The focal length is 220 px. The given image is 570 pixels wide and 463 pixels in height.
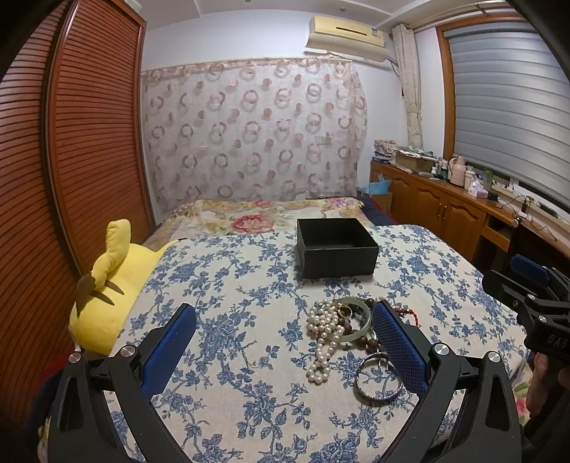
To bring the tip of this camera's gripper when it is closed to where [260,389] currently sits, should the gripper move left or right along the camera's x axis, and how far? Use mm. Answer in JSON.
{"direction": "left", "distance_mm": 25}

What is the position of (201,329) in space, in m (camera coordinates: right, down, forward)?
(-0.113, 0.117, 0.265)

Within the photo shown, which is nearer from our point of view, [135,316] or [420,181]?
[135,316]

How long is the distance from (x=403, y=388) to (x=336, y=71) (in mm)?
2482

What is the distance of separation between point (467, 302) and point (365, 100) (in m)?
2.340

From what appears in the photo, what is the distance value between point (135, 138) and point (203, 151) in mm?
1026

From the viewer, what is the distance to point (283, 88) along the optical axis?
69.08 inches

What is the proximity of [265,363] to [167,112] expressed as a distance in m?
2.310

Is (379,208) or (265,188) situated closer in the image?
(379,208)

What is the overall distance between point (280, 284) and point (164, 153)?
214.3 centimetres

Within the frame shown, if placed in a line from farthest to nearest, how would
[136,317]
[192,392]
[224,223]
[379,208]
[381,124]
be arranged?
[381,124] > [379,208] > [224,223] > [136,317] > [192,392]

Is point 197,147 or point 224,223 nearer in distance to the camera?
point 224,223

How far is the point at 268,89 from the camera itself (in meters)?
1.741

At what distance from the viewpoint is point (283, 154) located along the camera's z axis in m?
2.076

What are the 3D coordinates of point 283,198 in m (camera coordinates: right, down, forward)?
(-0.012, -0.469, 2.285)

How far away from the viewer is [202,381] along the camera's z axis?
0.645 ft

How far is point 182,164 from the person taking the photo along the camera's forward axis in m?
1.933

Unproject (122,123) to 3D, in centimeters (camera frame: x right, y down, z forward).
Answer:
(-84.7, -62.5, 78.0)

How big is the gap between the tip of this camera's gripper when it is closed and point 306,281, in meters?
0.233

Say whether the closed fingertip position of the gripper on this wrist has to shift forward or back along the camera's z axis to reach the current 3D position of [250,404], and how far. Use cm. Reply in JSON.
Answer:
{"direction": "forward", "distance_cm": 4.7}

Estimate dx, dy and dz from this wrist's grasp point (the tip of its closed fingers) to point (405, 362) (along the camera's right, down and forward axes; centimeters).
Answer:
(4.9, 1.4, -6.1)

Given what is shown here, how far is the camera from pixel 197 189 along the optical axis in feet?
6.833

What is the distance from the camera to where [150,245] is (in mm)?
939

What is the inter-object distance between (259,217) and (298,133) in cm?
117.4

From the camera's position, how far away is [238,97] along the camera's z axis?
1736mm

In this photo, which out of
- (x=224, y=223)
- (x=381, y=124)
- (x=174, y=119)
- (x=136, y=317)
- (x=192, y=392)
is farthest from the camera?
(x=381, y=124)

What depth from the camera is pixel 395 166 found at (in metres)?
1.844
